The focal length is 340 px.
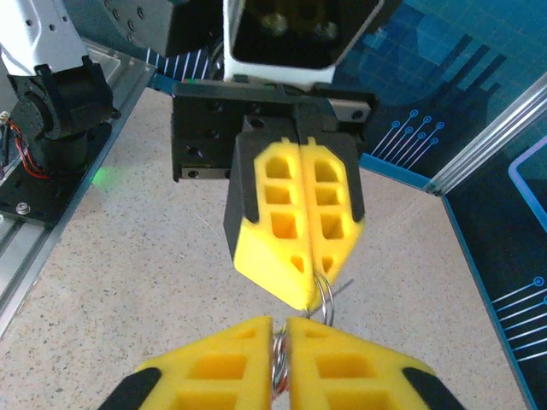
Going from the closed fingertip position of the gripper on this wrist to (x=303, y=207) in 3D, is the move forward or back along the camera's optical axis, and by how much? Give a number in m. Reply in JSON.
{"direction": "forward", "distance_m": 0.035}

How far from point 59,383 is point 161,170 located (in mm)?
301

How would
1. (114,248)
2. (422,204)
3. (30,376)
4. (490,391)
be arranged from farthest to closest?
(422,204) > (490,391) > (114,248) > (30,376)

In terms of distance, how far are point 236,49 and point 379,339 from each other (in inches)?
18.13

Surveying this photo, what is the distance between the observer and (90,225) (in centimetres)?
40.9

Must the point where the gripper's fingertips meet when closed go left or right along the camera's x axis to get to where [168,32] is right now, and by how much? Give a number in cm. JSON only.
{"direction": "left", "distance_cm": 6.6}

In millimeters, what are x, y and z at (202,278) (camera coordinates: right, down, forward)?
(-92, 90, 425)

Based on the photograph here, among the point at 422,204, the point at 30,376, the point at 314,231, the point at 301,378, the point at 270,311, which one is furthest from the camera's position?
the point at 422,204

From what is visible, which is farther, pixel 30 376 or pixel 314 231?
pixel 30 376

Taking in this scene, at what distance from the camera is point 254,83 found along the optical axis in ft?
0.53

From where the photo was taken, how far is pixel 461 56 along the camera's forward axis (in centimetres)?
63.8

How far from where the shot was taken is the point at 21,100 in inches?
13.32

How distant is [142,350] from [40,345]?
9.2 cm

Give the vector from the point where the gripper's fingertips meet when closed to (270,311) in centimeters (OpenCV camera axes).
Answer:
(-0.7, 10.0, 34.4)

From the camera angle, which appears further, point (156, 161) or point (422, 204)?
point (422, 204)

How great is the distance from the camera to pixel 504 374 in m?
0.54

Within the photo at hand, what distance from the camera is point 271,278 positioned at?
0.13m

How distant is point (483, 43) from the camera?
2.032 ft

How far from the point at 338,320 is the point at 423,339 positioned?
0.15m

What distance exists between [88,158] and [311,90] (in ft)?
1.31

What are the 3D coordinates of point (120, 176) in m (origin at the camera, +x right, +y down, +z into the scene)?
(-0.219, -0.045, 0.471)

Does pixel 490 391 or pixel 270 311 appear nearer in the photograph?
pixel 270 311

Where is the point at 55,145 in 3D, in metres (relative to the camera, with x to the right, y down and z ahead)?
(-0.251, -0.072, 0.381)

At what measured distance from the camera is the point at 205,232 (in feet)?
1.55

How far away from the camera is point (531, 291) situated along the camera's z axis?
599 mm

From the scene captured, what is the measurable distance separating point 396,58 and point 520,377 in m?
0.61

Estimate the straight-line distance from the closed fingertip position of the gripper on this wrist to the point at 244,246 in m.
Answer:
0.04
